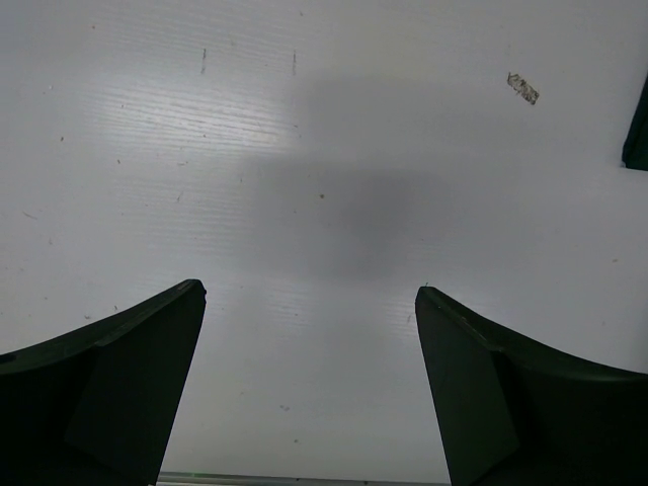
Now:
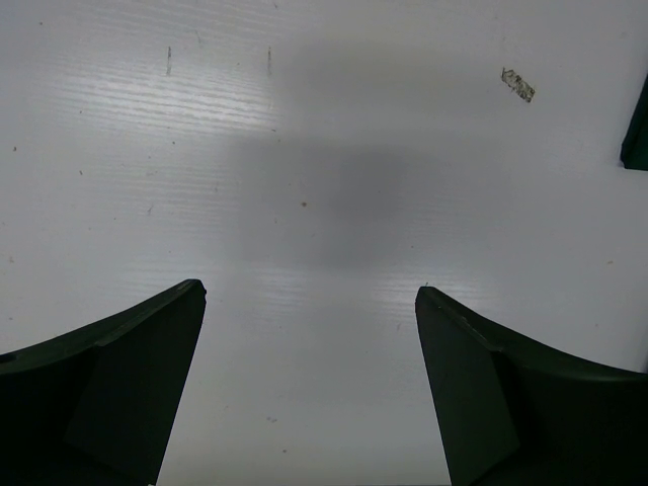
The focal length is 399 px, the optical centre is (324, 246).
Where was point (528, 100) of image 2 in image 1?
[532, 103]
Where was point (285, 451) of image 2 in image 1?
[296, 440]
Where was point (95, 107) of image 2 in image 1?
[135, 102]
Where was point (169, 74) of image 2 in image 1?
[203, 73]
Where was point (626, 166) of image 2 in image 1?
[627, 166]
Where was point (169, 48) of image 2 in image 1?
[204, 50]
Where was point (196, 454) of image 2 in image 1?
[211, 440]
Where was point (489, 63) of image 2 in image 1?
[496, 68]
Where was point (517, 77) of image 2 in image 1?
[522, 81]
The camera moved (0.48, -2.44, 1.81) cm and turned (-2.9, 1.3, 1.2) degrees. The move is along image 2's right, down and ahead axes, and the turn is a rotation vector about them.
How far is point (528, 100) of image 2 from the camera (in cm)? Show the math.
In image 1: (532, 103)
Lens distortion: small
With the camera's turn undone = (532, 103) rotated by (2.9, -1.3, -1.2) degrees = (521, 77)
Shift in y = 77 - 100 = -23 px
Pixels from centre = 77 - 246 = -169 px
Depth = (focal length * move down - pixels from centre * move ahead) / shift = (399 * (-2.44) - (-169) * 1.81) / (-23) = (-973.56 - (-305.89)) / (-23) = -667.67 / (-23) = 29.0 cm
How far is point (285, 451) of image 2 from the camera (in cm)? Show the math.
In image 1: (296, 440)
Lens distortion: small
With the camera's turn undone = (296, 440) rotated by (2.9, -1.3, -1.2) degrees = (291, 417)
Shift in y = 417 - 451 = -34 px
Pixels from centre = 417 - 246 = 171 px
Depth = (focal length * move down - pixels from centre * move ahead) / shift = (399 * (-2.44) - 171 * 1.81) / (-34) = (-973.56 - 309.51) / (-34) = -1283.07 / (-34) = 37.7 cm
